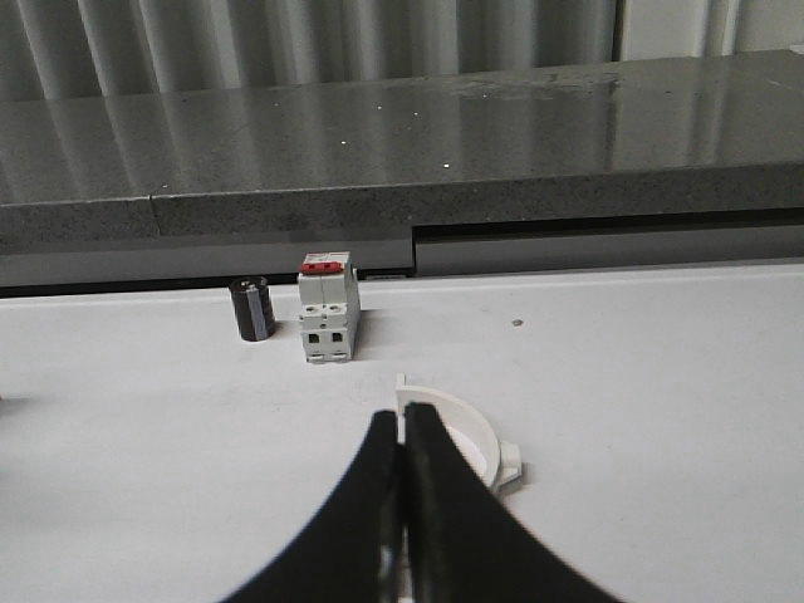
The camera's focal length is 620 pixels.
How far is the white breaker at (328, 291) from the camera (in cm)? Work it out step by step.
Actual size: about 8.2 cm
Edges: (326, 253), (333, 360)
Size in the image = sqrt((333 - 326)^2 + (360 - 253)^2) = 107 px
Depth = focal length * actual size / size in the image = 620 * 8.2 / 107 = 47.5 cm
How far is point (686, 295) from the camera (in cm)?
51.4
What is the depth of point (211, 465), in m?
0.379
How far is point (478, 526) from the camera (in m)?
0.074
